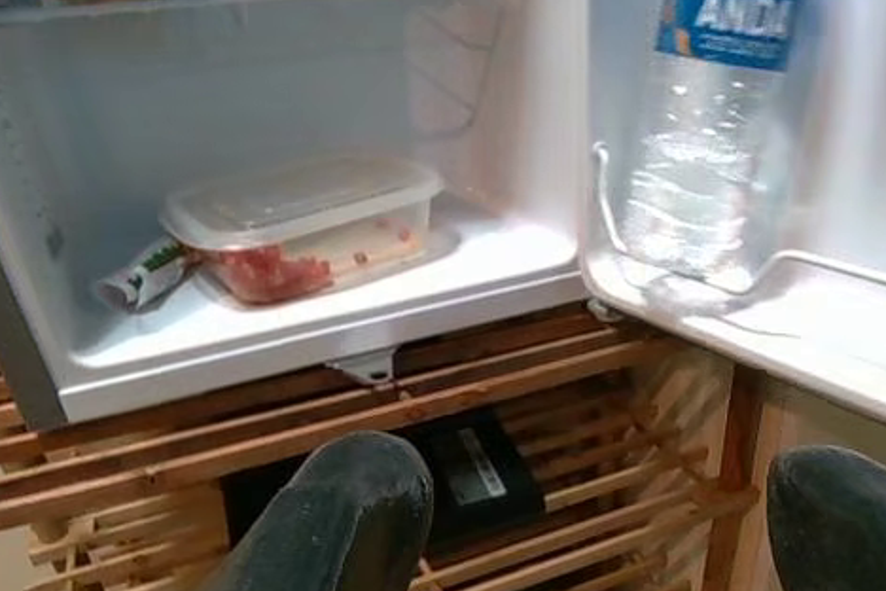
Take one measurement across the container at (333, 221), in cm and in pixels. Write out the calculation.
True size ≈ 16.8 cm
Endpoints: (200, 253), (432, 198)
Size in pixels = √((432 − 200)² + (253 − 198)²) = 238 px
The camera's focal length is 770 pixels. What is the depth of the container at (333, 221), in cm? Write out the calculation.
Distance = focal length × true size ÷ size in pixels = 770 × 16.8 ÷ 238 = 54.4 cm
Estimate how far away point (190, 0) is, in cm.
49.3
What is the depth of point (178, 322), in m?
0.525
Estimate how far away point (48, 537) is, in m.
0.705
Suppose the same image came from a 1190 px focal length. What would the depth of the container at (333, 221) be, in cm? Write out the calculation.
Distance = focal length × true size ÷ size in pixels = 1190 × 16.8 ÷ 238 = 84.0 cm
